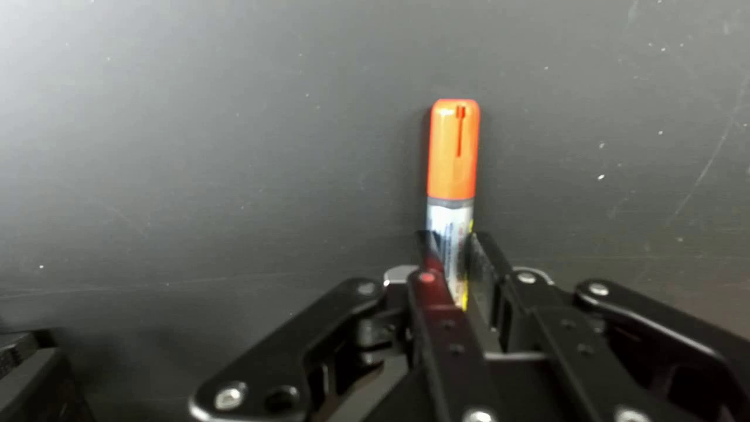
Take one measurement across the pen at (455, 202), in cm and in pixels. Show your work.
Actual size ≈ 1.9 cm
Opposite edges: (426, 201), (473, 204)
Size in pixels = sqrt((473 - 426)^2 + (204 - 201)^2) = 47 px
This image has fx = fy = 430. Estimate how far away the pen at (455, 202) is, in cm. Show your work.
Distance from the camera = focal length * actual size / size in pixels = 430 * 1.9 / 47 = 17.4 cm
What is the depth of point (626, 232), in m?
0.188
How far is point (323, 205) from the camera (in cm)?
18.0
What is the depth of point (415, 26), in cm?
16.1
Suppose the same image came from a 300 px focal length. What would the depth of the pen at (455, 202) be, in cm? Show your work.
Distance from the camera = focal length * actual size / size in pixels = 300 * 1.9 / 47 = 12.1 cm
